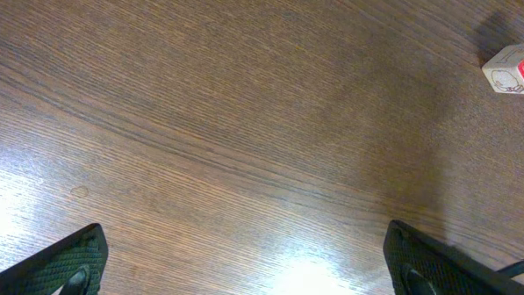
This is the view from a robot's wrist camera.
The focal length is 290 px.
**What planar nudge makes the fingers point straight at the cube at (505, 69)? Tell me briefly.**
Shift it 21.2 centimeters right and 2.0 centimeters up.

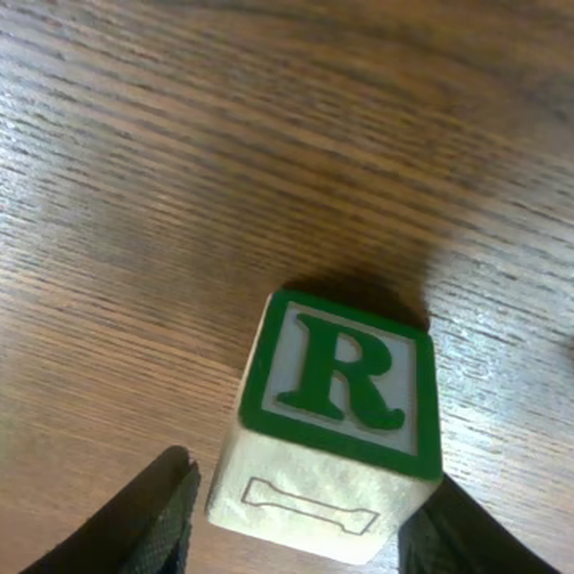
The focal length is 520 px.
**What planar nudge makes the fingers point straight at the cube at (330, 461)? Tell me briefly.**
Shift it 0.6 centimeters right and 2.0 centimeters up.

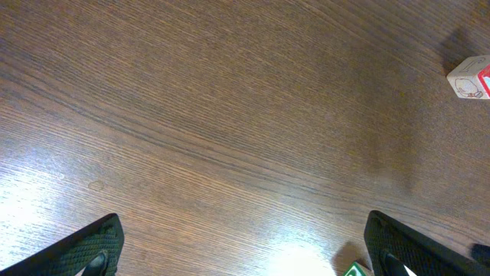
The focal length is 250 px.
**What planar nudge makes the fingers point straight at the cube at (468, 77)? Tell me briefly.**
Shift it 21.0 centimeters right and 2.2 centimeters up.

